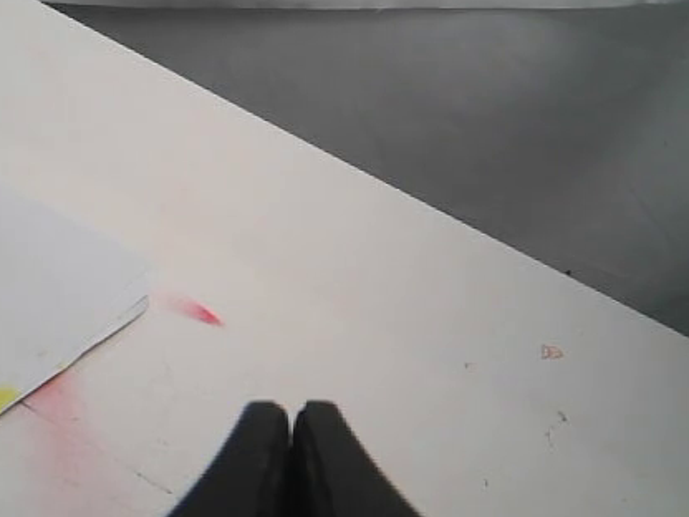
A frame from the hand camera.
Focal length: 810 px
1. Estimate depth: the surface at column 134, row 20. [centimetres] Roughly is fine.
About 97 cm.
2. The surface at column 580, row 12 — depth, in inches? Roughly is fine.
About 33 in.
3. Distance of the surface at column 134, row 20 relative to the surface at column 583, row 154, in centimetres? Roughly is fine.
About 54 cm.
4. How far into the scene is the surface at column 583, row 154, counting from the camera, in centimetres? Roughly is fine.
About 91 cm.
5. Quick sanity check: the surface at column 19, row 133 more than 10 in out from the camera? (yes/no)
Yes.
